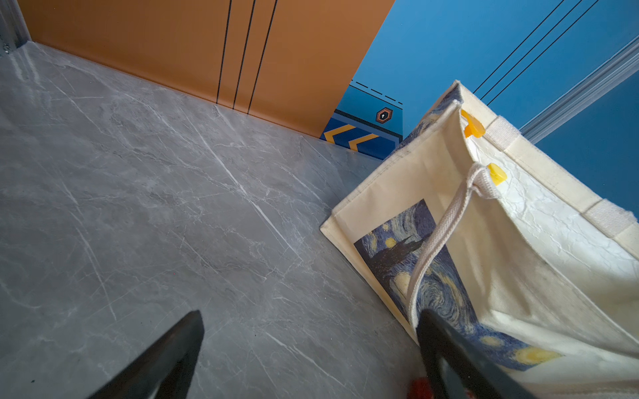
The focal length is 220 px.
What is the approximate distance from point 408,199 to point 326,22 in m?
0.365

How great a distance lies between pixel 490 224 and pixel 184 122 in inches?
19.59

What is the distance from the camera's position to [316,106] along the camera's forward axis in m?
0.567

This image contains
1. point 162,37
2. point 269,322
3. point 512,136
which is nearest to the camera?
point 269,322

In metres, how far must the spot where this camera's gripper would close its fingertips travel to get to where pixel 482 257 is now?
0.195

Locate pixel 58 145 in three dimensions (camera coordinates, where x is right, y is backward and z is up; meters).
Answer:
(-0.354, -0.310, 0.066)

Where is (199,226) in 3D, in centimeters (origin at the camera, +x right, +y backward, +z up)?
(-16.8, -33.2, -4.2)

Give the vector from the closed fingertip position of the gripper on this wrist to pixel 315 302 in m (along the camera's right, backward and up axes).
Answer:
(0.004, -0.246, -0.102)

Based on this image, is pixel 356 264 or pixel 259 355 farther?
pixel 356 264

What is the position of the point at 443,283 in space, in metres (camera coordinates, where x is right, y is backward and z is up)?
(0.147, -0.252, -0.092)

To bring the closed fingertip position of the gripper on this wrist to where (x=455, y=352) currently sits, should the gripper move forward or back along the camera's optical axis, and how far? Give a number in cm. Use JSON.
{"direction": "back", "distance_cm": 2.0}

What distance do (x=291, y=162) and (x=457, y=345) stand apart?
45.3 cm

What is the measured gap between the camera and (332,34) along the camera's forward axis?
1.481 ft

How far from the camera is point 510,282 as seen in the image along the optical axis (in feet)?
0.623

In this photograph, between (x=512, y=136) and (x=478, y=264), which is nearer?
(x=478, y=264)

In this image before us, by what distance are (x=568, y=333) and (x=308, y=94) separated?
536mm

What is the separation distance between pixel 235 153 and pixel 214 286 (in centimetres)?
24.4

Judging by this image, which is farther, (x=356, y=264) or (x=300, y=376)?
(x=356, y=264)

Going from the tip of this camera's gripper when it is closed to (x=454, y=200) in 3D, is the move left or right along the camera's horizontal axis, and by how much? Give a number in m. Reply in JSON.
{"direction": "right", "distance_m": 0.132}

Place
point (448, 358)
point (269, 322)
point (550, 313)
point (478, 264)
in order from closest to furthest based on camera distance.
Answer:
point (448, 358) < point (550, 313) < point (478, 264) < point (269, 322)

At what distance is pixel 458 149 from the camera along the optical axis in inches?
8.92

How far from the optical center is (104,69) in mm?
423

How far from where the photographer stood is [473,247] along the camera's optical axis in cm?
21.6

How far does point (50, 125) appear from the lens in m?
0.322

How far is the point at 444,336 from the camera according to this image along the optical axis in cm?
8.1

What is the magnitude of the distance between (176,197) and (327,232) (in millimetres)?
258

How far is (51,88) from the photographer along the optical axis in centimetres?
35.6
